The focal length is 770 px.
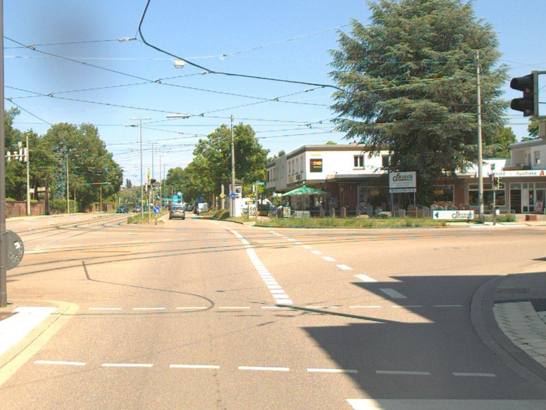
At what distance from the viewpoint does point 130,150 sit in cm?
5570

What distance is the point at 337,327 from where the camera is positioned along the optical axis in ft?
32.8

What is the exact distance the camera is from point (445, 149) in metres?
62.7

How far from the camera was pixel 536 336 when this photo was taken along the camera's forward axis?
30.4 ft

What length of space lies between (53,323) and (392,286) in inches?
273

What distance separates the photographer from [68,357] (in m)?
7.88

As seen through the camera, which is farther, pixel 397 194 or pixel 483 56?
pixel 397 194

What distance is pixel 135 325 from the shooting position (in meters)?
10.2

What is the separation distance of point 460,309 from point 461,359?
3702 mm

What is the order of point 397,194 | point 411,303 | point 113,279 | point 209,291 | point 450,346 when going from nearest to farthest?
point 450,346 → point 411,303 → point 209,291 → point 113,279 → point 397,194

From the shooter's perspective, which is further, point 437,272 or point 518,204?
point 518,204

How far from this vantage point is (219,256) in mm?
23174

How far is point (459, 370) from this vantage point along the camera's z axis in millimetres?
7615

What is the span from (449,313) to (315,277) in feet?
18.4

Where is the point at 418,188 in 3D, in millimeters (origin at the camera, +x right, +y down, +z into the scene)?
(12103, -1308, 65540)

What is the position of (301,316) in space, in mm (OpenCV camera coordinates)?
(396, 1485, 10852)

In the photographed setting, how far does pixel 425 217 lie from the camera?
60320 millimetres

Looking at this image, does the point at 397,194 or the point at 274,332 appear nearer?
the point at 274,332

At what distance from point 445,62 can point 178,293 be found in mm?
51941

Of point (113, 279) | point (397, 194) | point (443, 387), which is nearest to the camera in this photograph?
point (443, 387)

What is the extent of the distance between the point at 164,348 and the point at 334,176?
65.5 metres

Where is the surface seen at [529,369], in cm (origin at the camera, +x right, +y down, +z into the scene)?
(248, 152, 772)

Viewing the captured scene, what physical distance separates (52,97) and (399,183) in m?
41.7
